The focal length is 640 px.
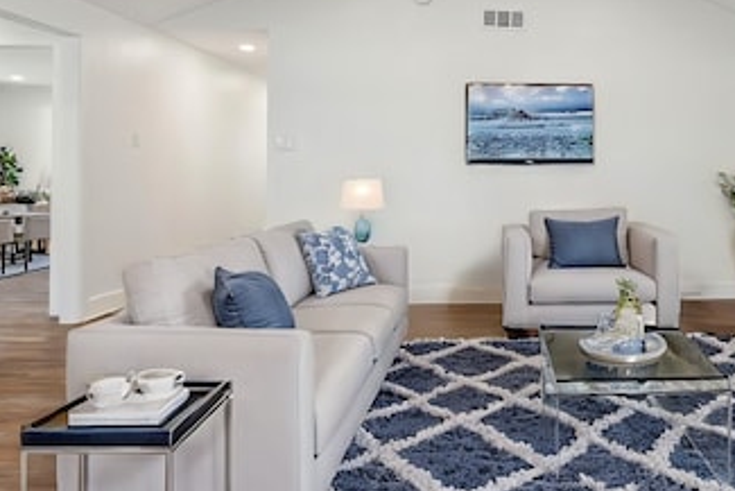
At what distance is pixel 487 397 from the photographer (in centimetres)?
331

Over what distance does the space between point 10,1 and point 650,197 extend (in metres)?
4.94

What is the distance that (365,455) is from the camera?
2.77 metres

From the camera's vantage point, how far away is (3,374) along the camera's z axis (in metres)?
4.29

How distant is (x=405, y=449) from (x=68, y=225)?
3.65m

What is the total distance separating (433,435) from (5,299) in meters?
5.02

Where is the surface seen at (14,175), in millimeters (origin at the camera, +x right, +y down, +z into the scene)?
(-5054, -1134, 10791)

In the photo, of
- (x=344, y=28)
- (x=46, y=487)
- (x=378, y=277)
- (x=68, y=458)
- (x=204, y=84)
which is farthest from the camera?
(x=204, y=84)

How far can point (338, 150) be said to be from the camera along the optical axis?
568 cm

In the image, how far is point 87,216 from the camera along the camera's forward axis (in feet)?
17.9

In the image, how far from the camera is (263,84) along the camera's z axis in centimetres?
856

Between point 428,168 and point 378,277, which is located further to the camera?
point 428,168

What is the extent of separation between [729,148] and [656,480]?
12.7 ft

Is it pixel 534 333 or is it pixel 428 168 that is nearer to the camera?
pixel 534 333

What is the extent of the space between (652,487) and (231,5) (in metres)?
5.08

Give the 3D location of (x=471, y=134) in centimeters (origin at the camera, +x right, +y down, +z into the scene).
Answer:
(91, -96, 543)

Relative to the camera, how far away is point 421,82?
549cm

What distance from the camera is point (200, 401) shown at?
2001mm

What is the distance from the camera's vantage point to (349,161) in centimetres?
568

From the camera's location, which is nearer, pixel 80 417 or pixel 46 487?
pixel 80 417

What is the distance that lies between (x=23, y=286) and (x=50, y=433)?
5.98 metres

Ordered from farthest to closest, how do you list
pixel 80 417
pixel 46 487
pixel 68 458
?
pixel 46 487 → pixel 68 458 → pixel 80 417

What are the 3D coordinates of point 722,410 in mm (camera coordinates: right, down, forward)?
(1670, 785, 2885)
